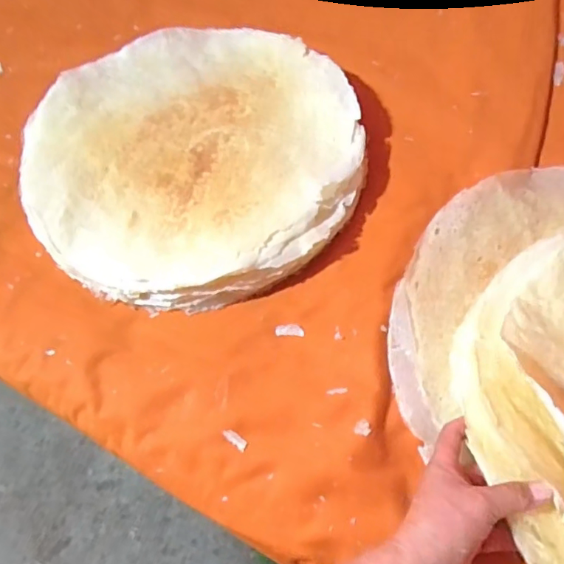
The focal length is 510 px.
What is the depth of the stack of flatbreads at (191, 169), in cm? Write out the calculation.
Edges: (19, 169), (366, 169)
Real size ~ 40.2 cm
Size in pixels = 366 - 19 = 347 px
Distance from the camera = focal length * real size / size in pixels = 510 * 40.2 / 347 = 59.1 cm
